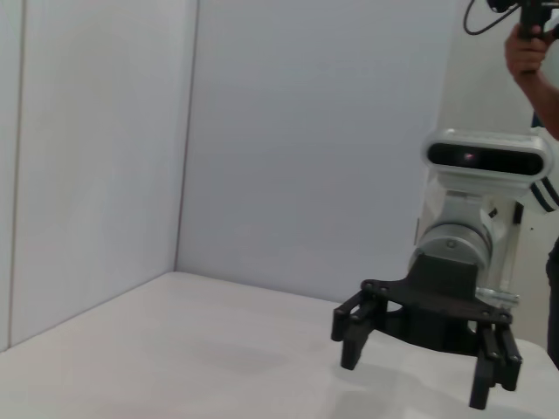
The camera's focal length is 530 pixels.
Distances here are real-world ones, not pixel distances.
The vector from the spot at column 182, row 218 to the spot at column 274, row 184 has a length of 0.173 m.
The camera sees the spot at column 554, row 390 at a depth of 0.638 m.
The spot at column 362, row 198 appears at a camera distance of 0.816 m.
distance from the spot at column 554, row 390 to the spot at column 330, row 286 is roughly 0.335 m
